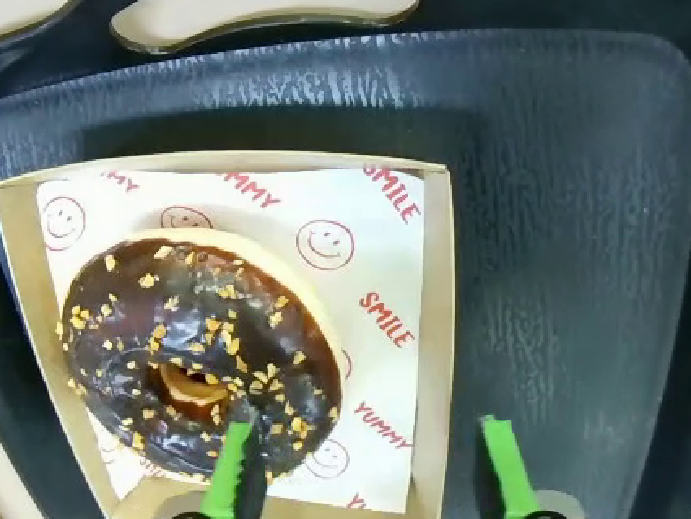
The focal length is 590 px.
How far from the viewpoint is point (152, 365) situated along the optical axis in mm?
166

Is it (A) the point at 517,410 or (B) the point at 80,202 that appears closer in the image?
(B) the point at 80,202

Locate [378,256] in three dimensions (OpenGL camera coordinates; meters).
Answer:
(0.009, 0.001, -0.162)

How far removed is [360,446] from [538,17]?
0.476 ft

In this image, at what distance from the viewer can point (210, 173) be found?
156 millimetres

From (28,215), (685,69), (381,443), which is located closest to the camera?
(685,69)

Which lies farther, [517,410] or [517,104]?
[517,410]

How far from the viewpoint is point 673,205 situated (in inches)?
6.27

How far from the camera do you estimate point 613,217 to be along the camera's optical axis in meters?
0.164

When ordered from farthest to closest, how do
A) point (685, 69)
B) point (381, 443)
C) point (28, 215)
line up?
1. point (381, 443)
2. point (28, 215)
3. point (685, 69)

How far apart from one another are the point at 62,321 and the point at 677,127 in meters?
0.193

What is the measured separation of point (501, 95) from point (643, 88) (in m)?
0.041

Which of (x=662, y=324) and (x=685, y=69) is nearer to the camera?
(x=685, y=69)

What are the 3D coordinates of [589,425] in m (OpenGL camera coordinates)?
(0.089, -0.060, -0.197)

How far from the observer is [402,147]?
16.5 cm

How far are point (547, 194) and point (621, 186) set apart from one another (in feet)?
0.076

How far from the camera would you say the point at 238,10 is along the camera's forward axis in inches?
5.97

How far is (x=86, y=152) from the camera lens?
18.0 cm

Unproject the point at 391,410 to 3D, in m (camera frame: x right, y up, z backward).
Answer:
(0.015, -0.049, -0.185)

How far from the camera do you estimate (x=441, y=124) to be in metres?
0.161

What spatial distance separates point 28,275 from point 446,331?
0.129 metres

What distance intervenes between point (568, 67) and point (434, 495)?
0.143m

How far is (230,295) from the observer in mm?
154
